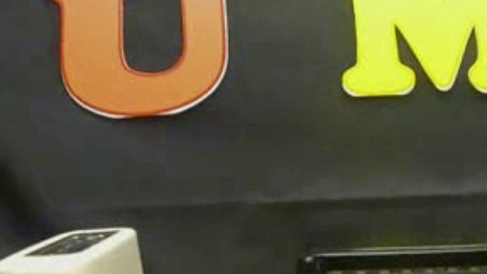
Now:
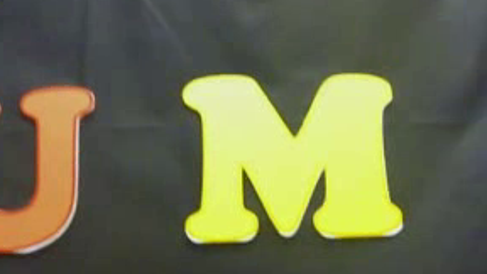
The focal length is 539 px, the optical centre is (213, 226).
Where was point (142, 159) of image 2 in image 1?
[291, 20]
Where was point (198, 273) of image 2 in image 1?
[354, 131]
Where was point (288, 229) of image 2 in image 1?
[444, 83]
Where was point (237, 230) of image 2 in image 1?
[394, 84]
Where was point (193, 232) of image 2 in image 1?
[351, 86]
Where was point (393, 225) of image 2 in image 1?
out of view
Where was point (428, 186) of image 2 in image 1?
out of view
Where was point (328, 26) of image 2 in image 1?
out of view
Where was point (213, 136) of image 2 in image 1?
out of view
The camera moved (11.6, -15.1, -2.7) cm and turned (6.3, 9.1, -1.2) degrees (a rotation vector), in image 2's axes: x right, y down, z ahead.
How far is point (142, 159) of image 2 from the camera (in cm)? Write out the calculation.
Match in image 1: (291, 20)
Lens distortion: too large to triangulate
Depth ~ 85.4 cm
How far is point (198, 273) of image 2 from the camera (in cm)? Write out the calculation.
Match in image 1: (354, 131)
Lens distortion: too large to triangulate
Depth ~ 86.0 cm
